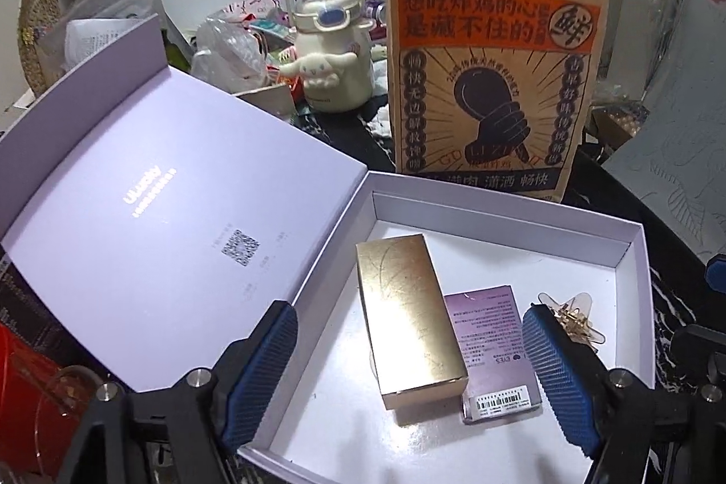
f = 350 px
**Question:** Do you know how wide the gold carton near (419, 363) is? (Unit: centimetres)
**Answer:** 4.3 centimetres.

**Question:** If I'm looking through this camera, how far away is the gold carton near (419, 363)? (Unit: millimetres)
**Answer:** 162 millimetres.

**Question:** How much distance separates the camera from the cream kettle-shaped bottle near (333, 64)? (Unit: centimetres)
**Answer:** 36.1 centimetres.

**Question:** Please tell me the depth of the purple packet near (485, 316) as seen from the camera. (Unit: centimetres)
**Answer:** 22.4 centimetres.

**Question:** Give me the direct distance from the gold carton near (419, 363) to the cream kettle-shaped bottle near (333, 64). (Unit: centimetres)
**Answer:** 32.4 centimetres.

